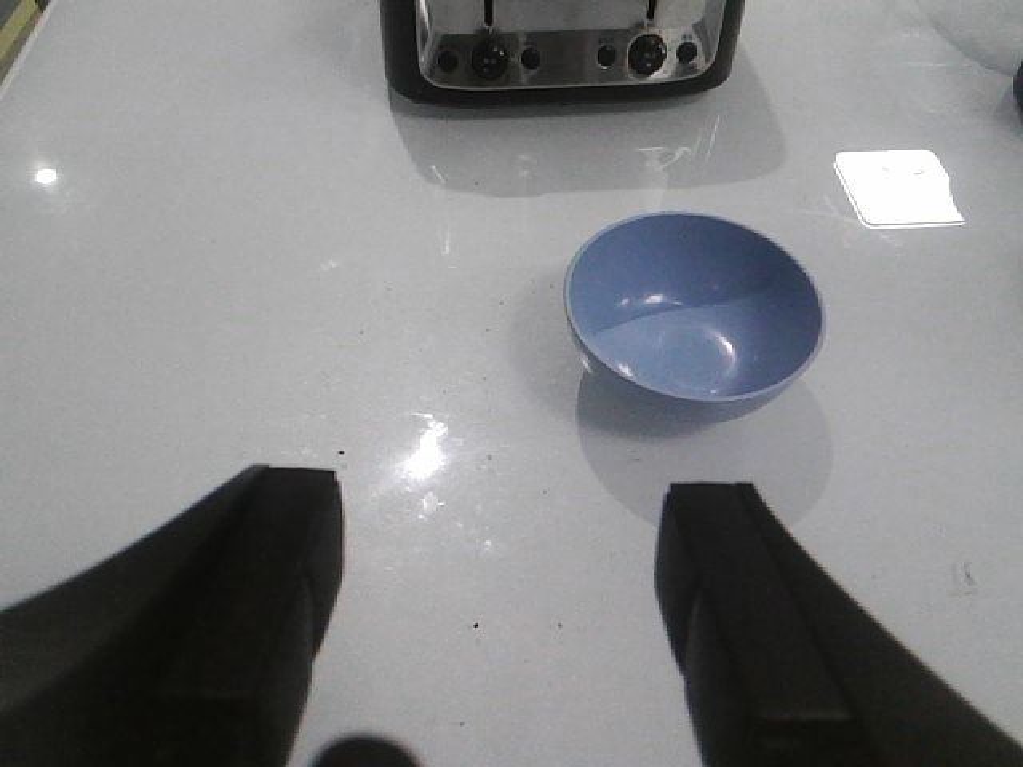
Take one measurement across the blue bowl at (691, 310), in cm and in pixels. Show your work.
True size ≈ 13.3 cm
Edge pixels: (569, 268), (815, 352)
Size in the image = √((815 − 569)² + (352 − 268)²) = 260 px
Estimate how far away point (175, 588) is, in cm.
8.1
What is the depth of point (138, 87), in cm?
62.5
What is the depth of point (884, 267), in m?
0.50
